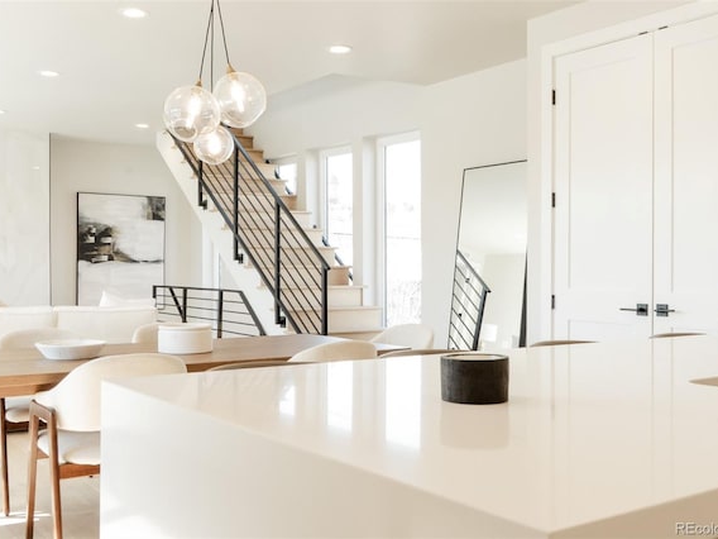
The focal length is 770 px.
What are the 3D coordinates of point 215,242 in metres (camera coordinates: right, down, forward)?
(-1.35, -0.26, 7.23)

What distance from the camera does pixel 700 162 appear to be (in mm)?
3927

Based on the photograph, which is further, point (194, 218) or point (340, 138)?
point (194, 218)

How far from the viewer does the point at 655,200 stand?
13.6ft

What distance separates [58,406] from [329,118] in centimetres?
594

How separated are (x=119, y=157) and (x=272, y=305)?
5.58 metres

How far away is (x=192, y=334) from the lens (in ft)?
11.4

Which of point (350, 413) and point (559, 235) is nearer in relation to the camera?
point (350, 413)

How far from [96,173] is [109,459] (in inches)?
397

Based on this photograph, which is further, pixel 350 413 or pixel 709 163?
pixel 709 163

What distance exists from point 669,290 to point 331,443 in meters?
3.65

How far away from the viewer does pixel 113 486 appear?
3.90ft

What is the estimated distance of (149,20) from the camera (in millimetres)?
4923

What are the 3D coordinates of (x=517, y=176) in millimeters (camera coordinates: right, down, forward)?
(1190, -697, 5795)

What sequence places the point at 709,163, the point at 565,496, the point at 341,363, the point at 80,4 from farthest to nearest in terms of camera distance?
the point at 80,4 > the point at 709,163 > the point at 341,363 > the point at 565,496

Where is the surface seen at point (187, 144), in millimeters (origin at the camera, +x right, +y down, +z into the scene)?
(-1835, -1333, 8243)

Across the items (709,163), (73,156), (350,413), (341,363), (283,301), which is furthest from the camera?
(73,156)

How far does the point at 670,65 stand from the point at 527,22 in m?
1.10

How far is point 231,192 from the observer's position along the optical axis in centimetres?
802

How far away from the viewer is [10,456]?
4631 millimetres

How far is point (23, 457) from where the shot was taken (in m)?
4.56

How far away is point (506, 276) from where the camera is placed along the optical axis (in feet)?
19.5

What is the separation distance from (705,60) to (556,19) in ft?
3.44
